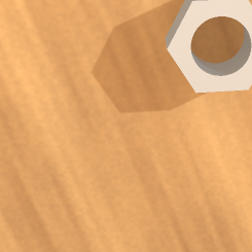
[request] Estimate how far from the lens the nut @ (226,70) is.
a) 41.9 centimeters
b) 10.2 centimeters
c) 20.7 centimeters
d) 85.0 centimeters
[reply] b)
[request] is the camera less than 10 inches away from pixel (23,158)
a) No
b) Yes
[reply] b)
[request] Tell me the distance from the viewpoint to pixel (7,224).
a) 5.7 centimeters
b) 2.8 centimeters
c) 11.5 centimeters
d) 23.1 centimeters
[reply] c)
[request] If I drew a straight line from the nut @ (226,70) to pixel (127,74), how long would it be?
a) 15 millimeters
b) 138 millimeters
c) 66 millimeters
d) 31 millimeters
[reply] a)
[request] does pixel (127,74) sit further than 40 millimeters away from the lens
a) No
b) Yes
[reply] b)
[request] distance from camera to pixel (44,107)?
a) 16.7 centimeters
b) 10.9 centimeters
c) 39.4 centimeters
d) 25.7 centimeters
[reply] b)
